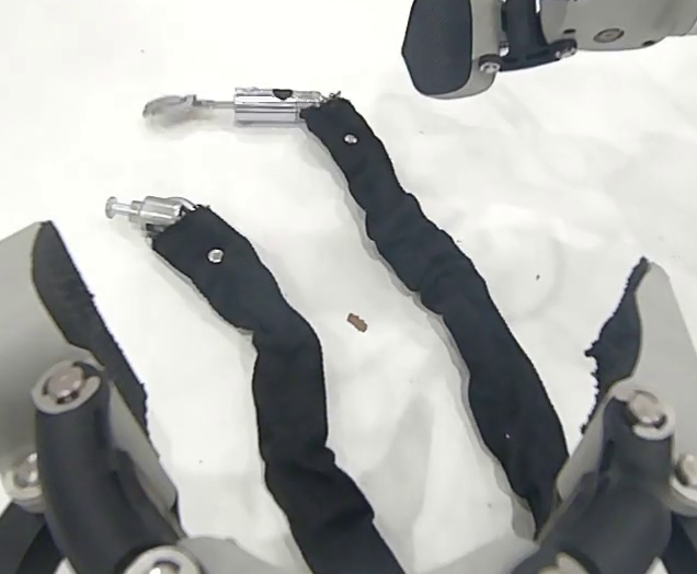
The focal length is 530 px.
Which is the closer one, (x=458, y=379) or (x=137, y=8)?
(x=458, y=379)

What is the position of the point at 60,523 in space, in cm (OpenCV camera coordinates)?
(-3.7, 3.1, 7.0)

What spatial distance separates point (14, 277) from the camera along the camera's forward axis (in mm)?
88

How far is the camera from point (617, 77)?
370mm

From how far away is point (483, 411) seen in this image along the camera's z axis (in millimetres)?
240

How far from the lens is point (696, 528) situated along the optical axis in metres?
0.078

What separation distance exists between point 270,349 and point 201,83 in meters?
0.173

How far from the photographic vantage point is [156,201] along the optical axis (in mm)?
254

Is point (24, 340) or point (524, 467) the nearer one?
point (24, 340)

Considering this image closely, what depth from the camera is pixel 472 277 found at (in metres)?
0.263

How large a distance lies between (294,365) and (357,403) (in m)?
0.034

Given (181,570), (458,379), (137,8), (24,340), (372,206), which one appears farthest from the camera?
(137,8)

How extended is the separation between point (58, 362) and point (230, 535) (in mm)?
149

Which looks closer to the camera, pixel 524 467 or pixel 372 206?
pixel 524 467

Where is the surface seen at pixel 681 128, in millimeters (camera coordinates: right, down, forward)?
(239, -113, 356)

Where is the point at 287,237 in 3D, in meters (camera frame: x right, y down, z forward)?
(-0.031, -0.026, 0.269)

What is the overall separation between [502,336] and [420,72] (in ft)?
0.418

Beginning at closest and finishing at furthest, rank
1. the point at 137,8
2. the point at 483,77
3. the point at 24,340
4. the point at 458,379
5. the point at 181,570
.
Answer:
the point at 181,570 → the point at 24,340 → the point at 483,77 → the point at 458,379 → the point at 137,8

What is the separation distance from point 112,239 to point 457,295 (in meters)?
0.169

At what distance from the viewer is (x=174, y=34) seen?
1.038 ft

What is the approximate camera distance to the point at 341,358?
246mm

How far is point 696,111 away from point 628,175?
10.6cm

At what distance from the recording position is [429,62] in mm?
205
